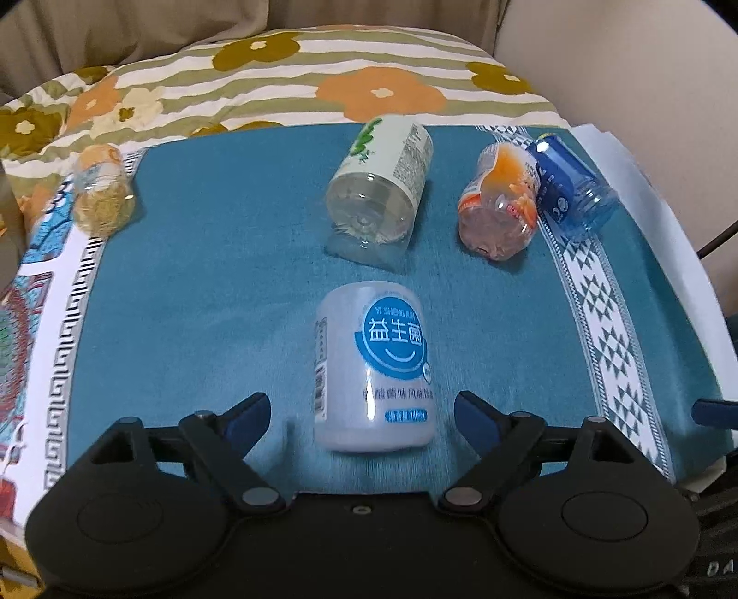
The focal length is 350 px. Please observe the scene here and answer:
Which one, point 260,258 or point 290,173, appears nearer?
point 260,258

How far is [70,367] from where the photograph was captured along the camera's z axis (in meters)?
0.194

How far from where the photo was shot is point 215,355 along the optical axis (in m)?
0.209

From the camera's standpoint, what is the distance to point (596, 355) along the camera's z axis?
221 mm

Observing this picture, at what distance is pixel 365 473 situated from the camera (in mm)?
183

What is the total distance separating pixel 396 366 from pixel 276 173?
8.74 inches

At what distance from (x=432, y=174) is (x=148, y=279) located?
25.8cm

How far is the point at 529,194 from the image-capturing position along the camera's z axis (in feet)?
0.691

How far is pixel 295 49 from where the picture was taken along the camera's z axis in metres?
0.726

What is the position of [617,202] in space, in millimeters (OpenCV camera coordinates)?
(222, -102, 225)

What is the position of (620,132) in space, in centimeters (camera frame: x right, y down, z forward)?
(67.5, -49.1, 60.6)

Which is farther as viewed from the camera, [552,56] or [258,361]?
[552,56]

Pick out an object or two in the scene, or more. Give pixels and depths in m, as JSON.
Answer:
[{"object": "small yellowish bottle", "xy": [101, 190], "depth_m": 0.212}, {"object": "orange-wrapped bottle", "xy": [499, 200], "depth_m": 0.204}, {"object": "white cup", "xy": [374, 366], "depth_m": 0.146}, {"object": "blue bottle", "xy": [572, 185], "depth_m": 0.226}, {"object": "teal cloth", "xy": [208, 285], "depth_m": 0.230}, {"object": "pale green label", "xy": [390, 154], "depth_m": 0.206}]

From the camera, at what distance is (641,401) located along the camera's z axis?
0.674 feet

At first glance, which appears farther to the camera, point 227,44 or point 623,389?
point 227,44

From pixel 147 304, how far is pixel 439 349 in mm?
212

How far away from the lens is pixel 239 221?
10.06 inches

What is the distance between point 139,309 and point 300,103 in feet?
2.021
